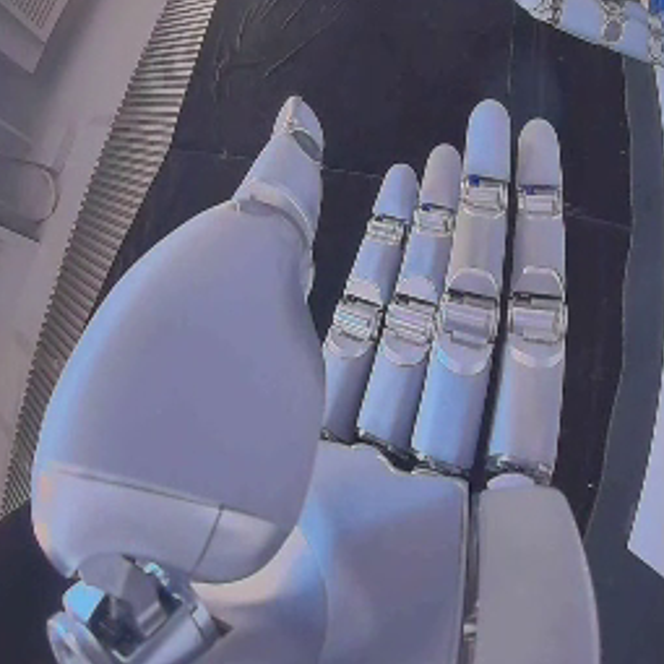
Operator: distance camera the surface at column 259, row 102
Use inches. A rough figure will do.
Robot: 38in
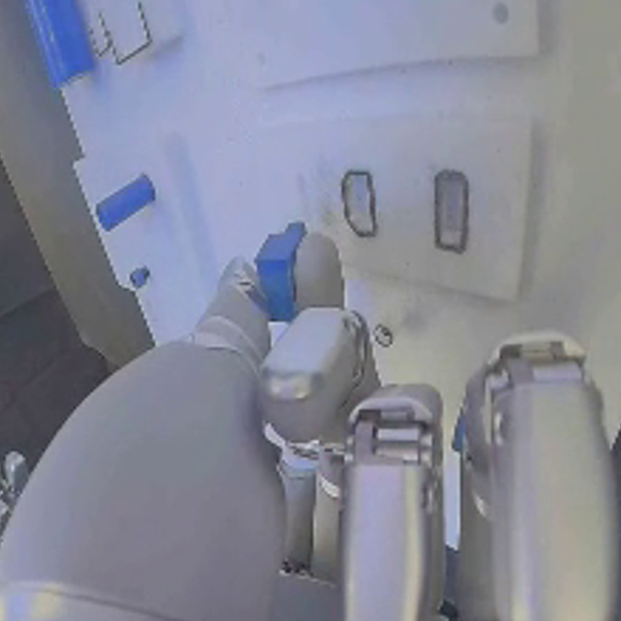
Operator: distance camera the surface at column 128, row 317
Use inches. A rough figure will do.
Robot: 17in
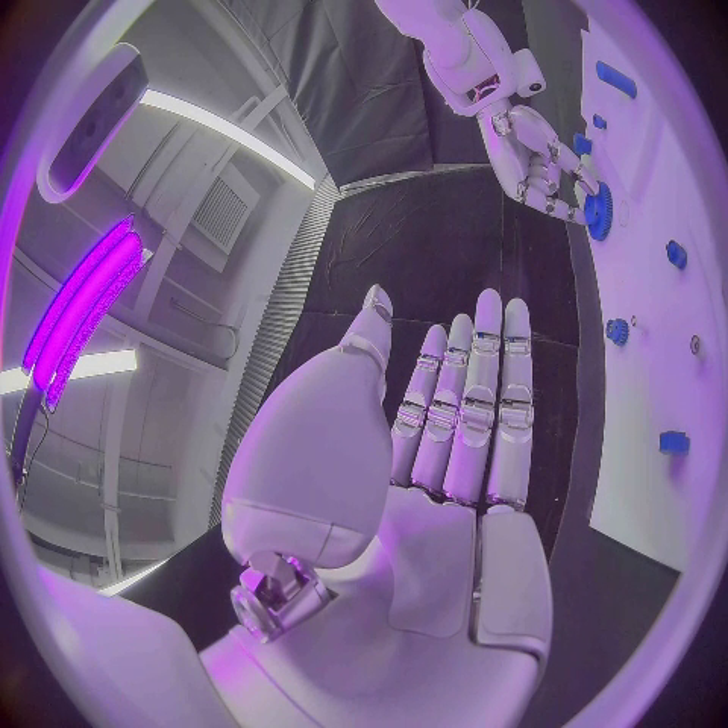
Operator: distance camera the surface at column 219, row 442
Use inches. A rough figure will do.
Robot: 59in
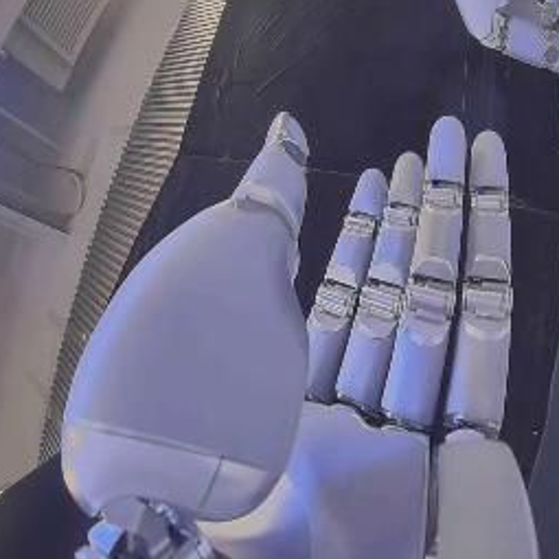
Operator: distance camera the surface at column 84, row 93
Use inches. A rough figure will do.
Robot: 66in
